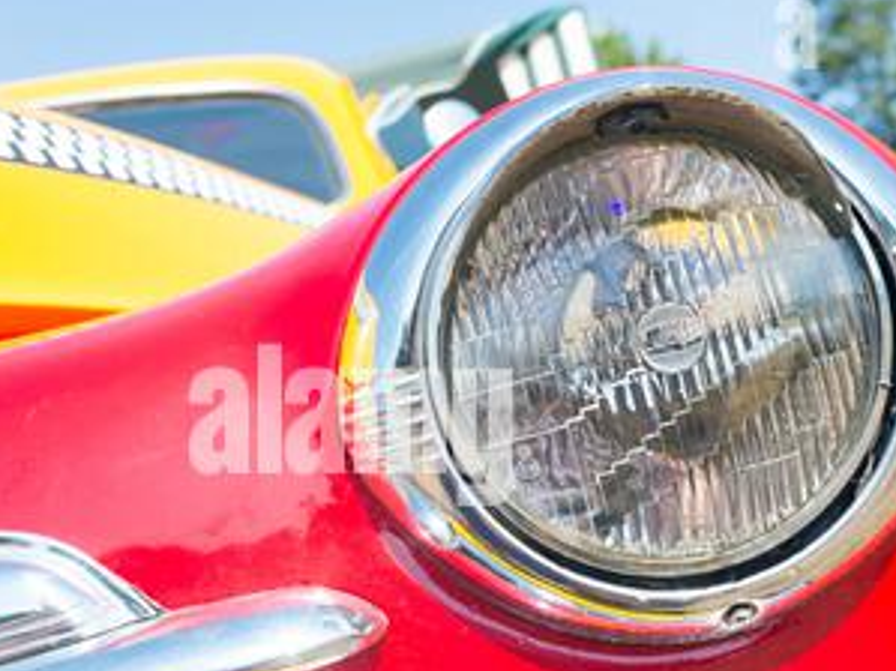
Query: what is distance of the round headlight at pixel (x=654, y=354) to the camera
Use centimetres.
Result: 89.5 cm.
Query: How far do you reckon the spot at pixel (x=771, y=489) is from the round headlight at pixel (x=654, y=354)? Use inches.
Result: approx 2.7 in
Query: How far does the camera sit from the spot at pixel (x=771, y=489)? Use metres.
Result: The depth is 0.897 m.
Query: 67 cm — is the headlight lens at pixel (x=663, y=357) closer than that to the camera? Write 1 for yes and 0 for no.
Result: 0
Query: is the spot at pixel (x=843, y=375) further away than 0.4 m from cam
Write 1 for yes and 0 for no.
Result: 1
